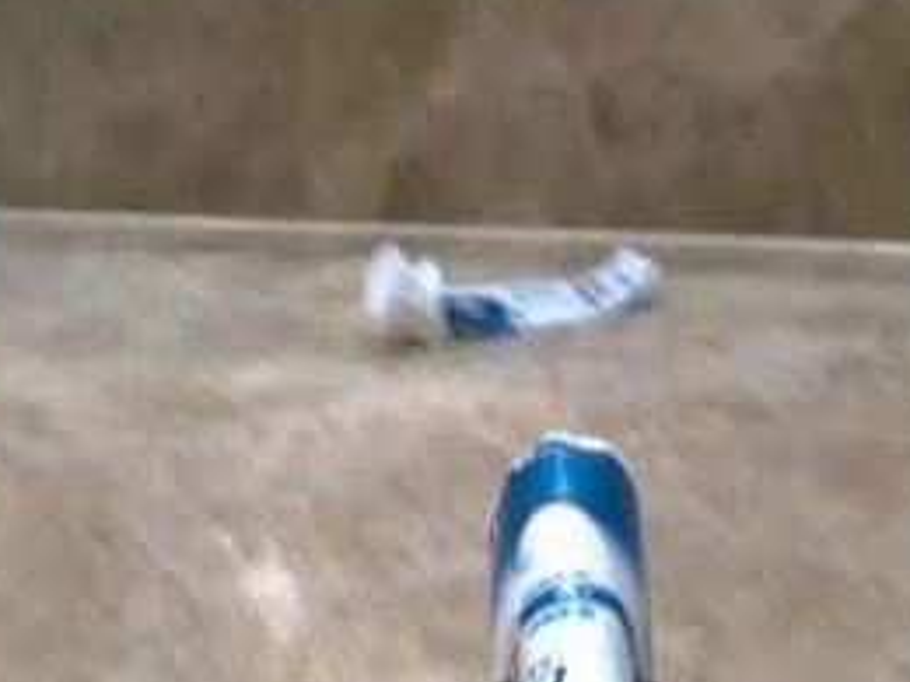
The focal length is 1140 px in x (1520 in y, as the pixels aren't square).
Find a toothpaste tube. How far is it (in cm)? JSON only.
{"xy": [414, 302], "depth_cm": 56.0}
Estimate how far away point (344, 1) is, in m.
0.689
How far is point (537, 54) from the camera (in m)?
0.668
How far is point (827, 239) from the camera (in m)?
0.655
